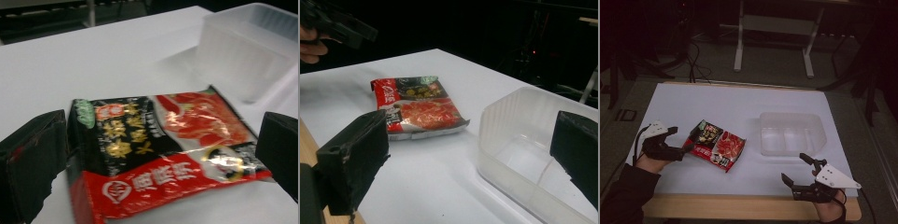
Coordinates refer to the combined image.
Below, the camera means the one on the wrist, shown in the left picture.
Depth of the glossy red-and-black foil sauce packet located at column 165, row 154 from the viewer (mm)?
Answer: 206 millimeters.
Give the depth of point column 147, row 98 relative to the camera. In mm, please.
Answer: 267 millimeters.
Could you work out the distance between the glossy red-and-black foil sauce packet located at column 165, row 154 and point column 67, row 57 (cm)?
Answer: 26.1 centimeters.
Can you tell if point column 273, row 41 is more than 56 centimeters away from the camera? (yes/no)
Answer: No.
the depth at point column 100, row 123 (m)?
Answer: 0.229 meters.
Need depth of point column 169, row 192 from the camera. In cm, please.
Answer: 17.7 centimeters.
